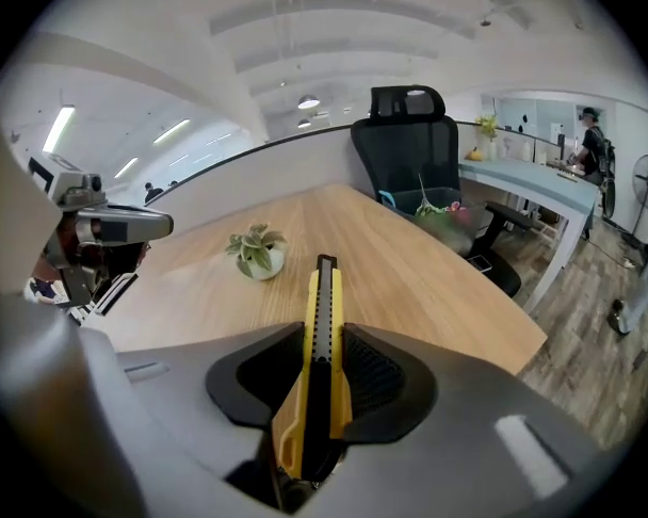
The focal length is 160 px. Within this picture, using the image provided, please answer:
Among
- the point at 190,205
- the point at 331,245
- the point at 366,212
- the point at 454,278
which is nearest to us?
the point at 454,278

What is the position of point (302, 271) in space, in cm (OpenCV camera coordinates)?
(-3.5, 2.0, 25.5)

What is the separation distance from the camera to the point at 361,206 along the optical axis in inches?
16.21

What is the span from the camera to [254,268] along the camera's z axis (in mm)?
231

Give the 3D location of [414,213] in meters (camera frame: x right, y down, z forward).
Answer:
(0.384, -0.190, 0.617)

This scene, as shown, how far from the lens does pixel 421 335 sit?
13.4 centimetres

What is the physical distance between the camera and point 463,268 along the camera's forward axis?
0.177 metres

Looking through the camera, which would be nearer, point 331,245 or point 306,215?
point 331,245

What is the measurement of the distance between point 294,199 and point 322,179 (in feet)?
0.640

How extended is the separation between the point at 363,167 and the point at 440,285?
0.723m

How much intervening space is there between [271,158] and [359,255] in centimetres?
65.5

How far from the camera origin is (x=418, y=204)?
1.987ft

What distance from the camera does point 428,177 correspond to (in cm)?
59.4

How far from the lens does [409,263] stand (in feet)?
0.689

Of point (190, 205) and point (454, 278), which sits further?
point (190, 205)

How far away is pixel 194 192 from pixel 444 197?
3.908ft

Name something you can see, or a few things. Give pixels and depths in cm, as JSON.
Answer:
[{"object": "wooden table", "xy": [414, 269], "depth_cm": 20.1}, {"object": "black office chair", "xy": [411, 141], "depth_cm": 55.2}]

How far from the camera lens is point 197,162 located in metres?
4.038
